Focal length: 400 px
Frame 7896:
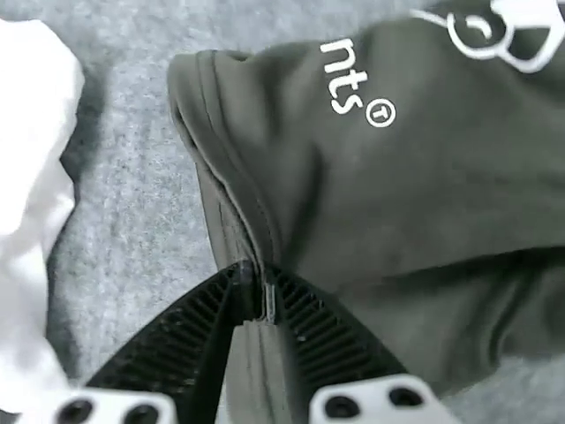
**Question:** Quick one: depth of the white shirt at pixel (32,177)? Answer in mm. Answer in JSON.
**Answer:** {"answer_mm": 189}

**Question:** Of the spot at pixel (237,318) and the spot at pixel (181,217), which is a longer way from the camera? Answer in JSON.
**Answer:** {"answer": "spot at pixel (181,217)"}

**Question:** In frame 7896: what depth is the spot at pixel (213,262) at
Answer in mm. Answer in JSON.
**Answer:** {"answer_mm": 201}

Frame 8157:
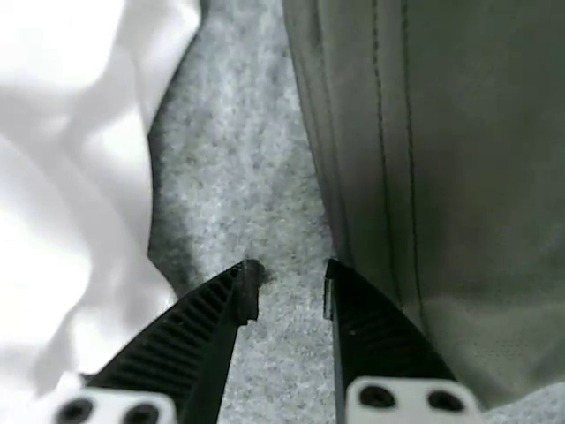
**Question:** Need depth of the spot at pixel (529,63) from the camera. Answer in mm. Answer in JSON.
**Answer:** {"answer_mm": 98}

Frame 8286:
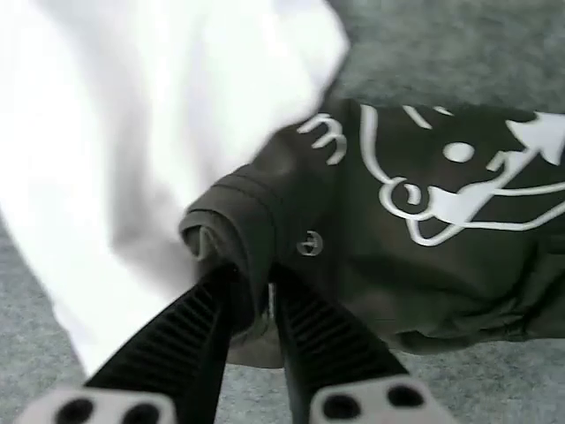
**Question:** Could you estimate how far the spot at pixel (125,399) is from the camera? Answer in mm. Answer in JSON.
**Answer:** {"answer_mm": 73}

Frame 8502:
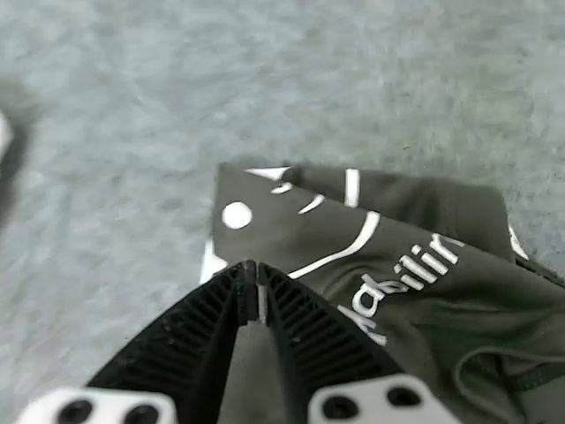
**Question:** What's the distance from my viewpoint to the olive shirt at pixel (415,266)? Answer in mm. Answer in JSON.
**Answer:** {"answer_mm": 163}

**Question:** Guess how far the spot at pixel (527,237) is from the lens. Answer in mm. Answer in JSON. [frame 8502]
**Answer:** {"answer_mm": 196}

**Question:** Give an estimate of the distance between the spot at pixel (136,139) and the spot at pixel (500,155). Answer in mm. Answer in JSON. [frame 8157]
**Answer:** {"answer_mm": 95}

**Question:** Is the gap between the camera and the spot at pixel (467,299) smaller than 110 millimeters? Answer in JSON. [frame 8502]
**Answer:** {"answer": false}

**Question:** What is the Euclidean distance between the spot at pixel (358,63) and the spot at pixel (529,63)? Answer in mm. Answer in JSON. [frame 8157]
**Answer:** {"answer_mm": 42}

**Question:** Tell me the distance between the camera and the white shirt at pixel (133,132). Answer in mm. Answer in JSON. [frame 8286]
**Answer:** {"answer_mm": 179}

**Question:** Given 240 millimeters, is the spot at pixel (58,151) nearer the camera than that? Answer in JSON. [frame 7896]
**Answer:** {"answer": true}

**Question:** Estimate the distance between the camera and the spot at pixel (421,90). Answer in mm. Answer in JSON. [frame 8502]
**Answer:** {"answer_mm": 183}

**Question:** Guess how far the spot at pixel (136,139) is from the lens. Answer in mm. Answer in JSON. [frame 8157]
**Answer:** {"answer_mm": 100}

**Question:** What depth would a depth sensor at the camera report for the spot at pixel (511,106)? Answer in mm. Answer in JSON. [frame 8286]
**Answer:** {"answer_mm": 183}

